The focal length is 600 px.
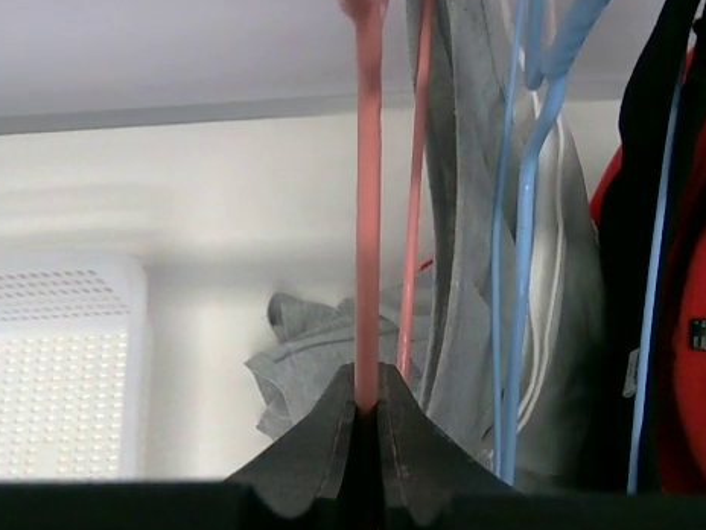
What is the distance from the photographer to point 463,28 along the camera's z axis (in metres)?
0.191

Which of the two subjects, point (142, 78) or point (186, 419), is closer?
point (186, 419)

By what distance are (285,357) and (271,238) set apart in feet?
0.402

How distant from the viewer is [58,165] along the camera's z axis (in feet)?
2.153

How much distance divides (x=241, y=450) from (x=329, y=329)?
5.32 inches

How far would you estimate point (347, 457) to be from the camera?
8.8cm

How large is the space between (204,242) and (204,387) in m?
0.146

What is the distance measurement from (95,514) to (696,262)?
315mm

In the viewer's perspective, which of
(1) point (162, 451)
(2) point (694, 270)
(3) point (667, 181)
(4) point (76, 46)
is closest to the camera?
(3) point (667, 181)

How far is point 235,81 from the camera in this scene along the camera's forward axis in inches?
25.04

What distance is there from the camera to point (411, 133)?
24.47 inches

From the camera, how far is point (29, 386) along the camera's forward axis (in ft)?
1.854

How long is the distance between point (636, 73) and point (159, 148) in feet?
1.655

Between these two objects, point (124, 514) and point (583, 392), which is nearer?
point (124, 514)

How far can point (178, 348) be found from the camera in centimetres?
56.8

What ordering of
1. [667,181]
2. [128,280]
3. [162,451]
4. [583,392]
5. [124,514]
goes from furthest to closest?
1. [162,451]
2. [128,280]
3. [583,392]
4. [667,181]
5. [124,514]

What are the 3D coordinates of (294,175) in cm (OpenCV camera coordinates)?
(-6.0, -9.0, 62.0)

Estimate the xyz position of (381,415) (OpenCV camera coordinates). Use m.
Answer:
(0.005, 0.027, 0.107)

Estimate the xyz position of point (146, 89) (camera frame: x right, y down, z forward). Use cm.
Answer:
(-21.8, -18.5, 64.8)

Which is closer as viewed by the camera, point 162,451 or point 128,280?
point 128,280

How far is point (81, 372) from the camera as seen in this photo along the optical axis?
0.564m

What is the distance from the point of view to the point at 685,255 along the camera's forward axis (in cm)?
29.9

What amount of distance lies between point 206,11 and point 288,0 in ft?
0.247
